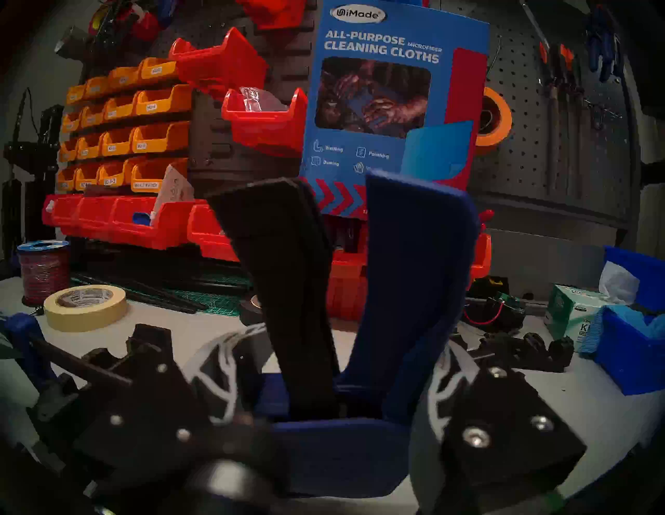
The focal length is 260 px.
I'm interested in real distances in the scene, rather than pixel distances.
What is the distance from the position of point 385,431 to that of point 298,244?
70 millimetres

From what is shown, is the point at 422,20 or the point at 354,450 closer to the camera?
the point at 354,450

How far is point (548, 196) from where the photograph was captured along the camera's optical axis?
40.0cm

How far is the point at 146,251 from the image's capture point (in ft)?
1.923

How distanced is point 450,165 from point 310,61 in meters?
0.366

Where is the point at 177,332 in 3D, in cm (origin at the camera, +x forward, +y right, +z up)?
(29.5, -18.6, -9.6)

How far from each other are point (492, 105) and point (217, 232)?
48.5cm

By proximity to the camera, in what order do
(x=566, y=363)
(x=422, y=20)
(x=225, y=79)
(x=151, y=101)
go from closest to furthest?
1. (x=422, y=20)
2. (x=566, y=363)
3. (x=225, y=79)
4. (x=151, y=101)

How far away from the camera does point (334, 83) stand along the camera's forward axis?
0.796ft

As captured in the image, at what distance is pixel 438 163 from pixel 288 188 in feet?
0.769

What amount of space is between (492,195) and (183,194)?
0.564 m

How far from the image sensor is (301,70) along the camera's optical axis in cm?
44.1

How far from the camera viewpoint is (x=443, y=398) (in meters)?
0.068

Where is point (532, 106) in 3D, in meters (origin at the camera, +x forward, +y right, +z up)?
(0.383, 0.374, 0.273)

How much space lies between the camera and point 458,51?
0.218m

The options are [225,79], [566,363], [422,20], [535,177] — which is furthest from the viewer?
[535,177]

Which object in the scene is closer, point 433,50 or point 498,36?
point 433,50

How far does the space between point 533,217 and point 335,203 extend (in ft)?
1.348

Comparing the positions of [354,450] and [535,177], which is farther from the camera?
[535,177]

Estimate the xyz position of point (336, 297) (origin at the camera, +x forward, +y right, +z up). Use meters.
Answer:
(0.374, 0.012, -0.062)

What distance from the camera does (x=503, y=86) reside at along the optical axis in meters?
0.387

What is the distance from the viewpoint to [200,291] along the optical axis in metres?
0.428

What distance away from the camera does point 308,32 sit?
424 mm
